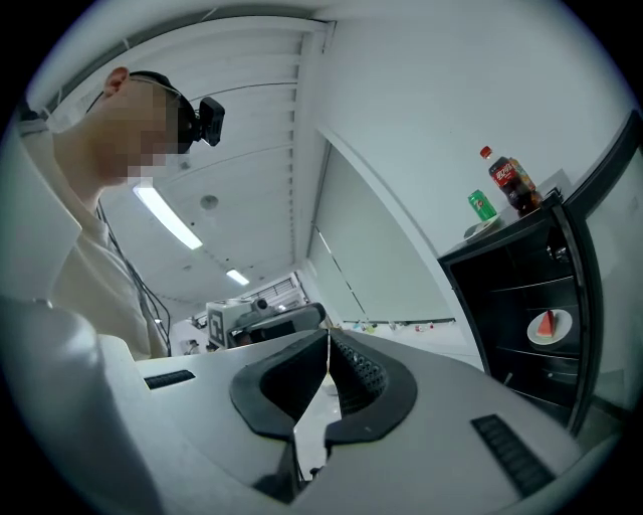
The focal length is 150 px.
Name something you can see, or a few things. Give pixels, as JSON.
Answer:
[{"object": "watermelon plate", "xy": [549, 326]}]

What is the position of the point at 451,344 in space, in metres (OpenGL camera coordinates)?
(0.879, -0.617, -0.816)

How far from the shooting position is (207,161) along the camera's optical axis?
1.228 metres

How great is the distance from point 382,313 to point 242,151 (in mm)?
2661

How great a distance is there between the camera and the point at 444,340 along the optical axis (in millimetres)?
911

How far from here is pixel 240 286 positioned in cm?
439.4

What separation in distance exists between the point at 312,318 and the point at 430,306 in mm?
1381

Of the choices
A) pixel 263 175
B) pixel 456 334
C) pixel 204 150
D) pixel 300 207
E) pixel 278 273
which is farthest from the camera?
pixel 278 273

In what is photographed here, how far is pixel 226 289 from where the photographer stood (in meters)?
4.049

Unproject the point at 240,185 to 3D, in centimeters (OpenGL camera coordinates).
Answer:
(-119.0, 98.4, -177.0)

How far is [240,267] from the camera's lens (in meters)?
3.521

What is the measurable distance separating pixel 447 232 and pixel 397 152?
52.9 centimetres

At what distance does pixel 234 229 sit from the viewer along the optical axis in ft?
7.915

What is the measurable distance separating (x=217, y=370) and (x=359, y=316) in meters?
2.844

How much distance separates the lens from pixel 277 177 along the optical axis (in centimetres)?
199.3

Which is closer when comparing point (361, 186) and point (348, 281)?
point (361, 186)

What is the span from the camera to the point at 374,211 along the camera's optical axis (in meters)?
1.390
